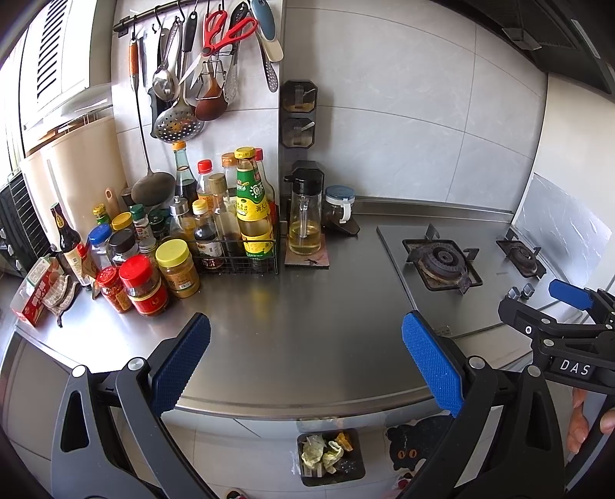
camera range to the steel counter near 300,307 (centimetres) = 45.5
